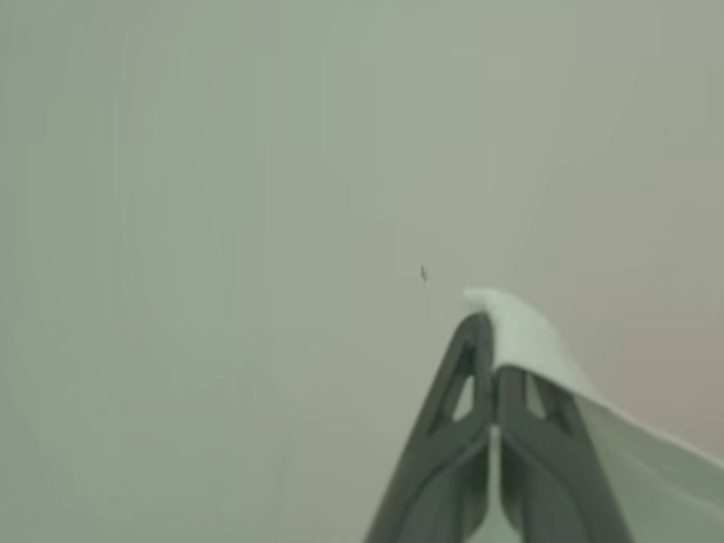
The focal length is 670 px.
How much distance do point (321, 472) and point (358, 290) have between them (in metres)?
0.11

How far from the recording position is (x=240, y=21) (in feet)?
1.18

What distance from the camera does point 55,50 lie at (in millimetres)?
358

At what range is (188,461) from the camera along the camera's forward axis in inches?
15.31

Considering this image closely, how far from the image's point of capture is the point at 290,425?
1.284 ft

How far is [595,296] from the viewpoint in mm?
407

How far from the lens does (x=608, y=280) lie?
1.346 feet

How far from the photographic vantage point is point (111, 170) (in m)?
0.36

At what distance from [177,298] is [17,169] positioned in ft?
0.31

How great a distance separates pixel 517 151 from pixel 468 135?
0.03 m

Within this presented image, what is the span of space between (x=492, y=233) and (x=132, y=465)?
0.24 m

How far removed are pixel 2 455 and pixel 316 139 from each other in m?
0.23

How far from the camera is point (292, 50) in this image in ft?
1.18

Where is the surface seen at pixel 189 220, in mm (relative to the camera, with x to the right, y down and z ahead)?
(-86, -26, 368)

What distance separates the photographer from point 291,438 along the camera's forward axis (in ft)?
1.29

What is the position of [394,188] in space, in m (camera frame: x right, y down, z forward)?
(0.019, -0.046, 0.376)

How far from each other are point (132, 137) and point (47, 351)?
0.12 m

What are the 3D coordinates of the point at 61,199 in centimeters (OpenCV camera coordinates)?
(-14.6, -3.5, 36.1)
